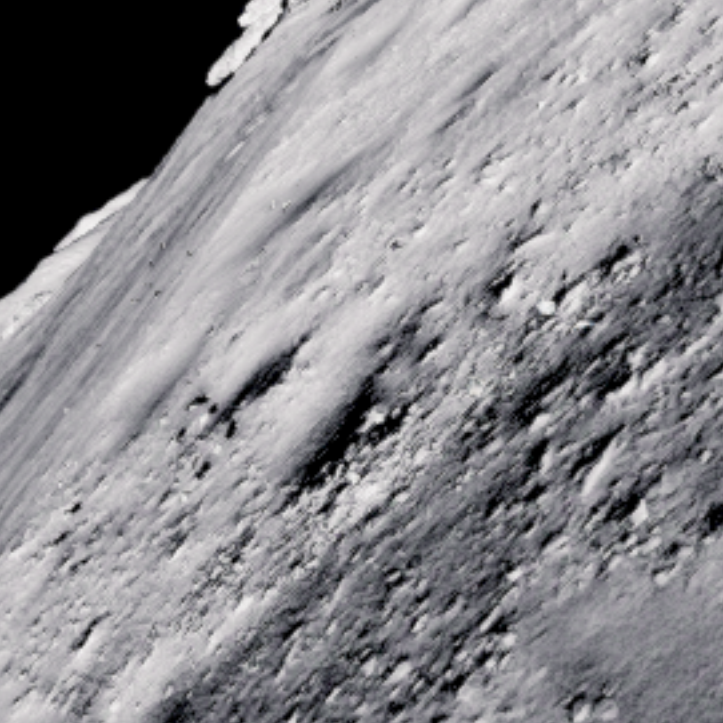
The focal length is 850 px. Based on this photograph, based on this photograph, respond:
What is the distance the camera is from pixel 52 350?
59.8ft

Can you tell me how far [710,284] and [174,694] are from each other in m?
2.18

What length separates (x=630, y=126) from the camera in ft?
11.4

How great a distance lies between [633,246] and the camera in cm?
289

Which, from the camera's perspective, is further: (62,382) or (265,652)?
(62,382)

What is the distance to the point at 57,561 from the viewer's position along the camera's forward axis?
4514mm

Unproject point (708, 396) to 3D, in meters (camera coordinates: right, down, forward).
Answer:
(0.79, 0.09, 1.94)

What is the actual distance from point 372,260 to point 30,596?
251cm

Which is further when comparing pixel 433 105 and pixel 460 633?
pixel 433 105

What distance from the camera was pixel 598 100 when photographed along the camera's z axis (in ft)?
12.7

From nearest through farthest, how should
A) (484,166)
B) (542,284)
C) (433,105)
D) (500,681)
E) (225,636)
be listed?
(500,681)
(225,636)
(542,284)
(484,166)
(433,105)

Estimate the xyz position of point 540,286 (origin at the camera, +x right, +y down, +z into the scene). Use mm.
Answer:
(644, -257, 3118)

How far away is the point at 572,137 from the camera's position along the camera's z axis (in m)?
3.78

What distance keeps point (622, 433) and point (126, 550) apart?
2.70m

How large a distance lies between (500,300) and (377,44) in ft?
17.5

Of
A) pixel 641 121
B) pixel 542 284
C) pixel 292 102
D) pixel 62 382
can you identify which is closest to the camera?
pixel 542 284

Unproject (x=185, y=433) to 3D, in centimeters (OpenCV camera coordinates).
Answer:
(-93, 40, 451)

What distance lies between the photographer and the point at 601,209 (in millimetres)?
3200

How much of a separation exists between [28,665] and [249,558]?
4.87ft

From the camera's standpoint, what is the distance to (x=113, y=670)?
3.30 meters

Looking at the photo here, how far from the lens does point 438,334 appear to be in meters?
3.38

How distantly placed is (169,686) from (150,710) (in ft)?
0.34

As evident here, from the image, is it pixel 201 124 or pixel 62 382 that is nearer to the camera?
pixel 62 382
